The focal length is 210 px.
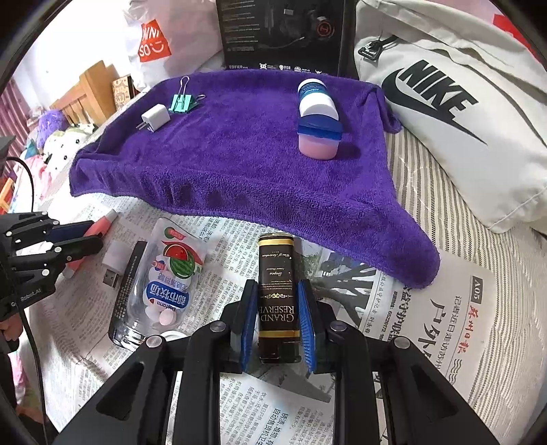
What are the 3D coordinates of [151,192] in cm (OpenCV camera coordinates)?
(-10.1, -3.2, 14.4)

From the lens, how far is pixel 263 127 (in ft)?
0.637

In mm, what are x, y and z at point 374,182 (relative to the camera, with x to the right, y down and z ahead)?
(60, -32, 119)

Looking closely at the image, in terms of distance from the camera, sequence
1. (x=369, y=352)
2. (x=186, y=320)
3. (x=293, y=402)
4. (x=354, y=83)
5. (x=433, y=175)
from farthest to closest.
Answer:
1. (x=354, y=83)
2. (x=433, y=175)
3. (x=186, y=320)
4. (x=293, y=402)
5. (x=369, y=352)

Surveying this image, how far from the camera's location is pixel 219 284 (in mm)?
127

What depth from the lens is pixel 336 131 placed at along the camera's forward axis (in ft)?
0.465

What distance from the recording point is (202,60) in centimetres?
26.7

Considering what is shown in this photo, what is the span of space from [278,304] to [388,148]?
0.622ft

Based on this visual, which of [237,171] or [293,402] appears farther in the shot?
[237,171]

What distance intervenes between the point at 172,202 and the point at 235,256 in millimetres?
66

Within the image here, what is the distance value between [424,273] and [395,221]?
0.043 metres

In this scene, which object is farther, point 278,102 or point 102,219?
point 278,102

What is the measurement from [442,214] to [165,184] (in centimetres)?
22.8

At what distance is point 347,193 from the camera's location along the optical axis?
143 millimetres

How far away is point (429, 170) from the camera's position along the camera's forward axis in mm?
171

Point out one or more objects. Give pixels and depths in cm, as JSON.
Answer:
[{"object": "newspaper", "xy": [445, 318], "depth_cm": 9.9}, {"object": "white USB plug", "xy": [114, 256], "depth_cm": 11.7}, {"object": "purple towel", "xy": [240, 153], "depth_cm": 17.6}, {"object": "long black bar", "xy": [127, 274], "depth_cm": 11.9}, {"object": "teal binder clip", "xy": [183, 101], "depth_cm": 21.9}, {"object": "blue-and-white bottle", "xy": [316, 100], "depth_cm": 16.2}]

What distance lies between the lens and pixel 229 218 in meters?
0.146

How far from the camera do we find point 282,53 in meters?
0.242
